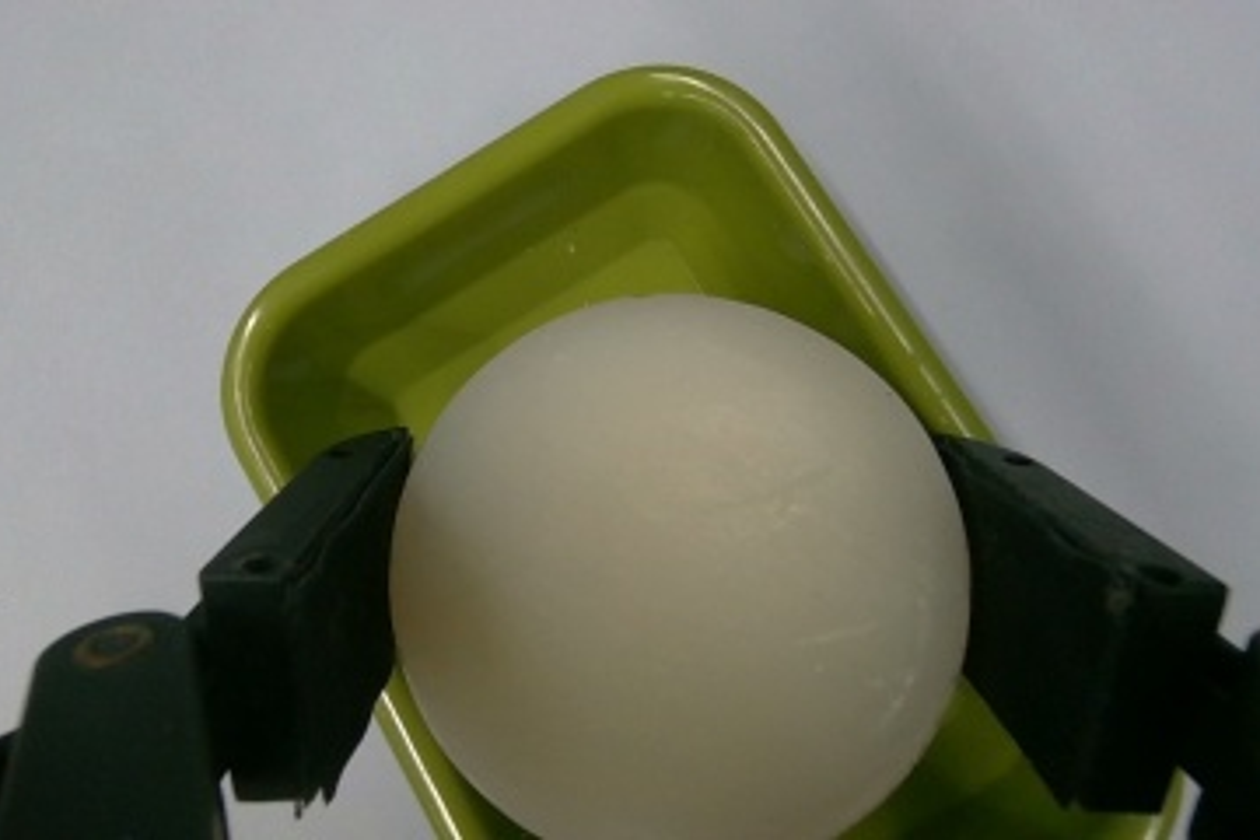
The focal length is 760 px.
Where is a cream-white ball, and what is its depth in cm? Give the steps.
Pixel: (680, 561)
Edge pixels: (393, 567), (964, 567)
Span in the image = 964 − 393 = 571 px
True span ≈ 6.0 cm
Depth = focal length × true span / span in the image = 760 × 6.0 / 571 = 8.0 cm
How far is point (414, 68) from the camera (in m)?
0.151
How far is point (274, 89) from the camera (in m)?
0.154
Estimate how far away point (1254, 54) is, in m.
0.135
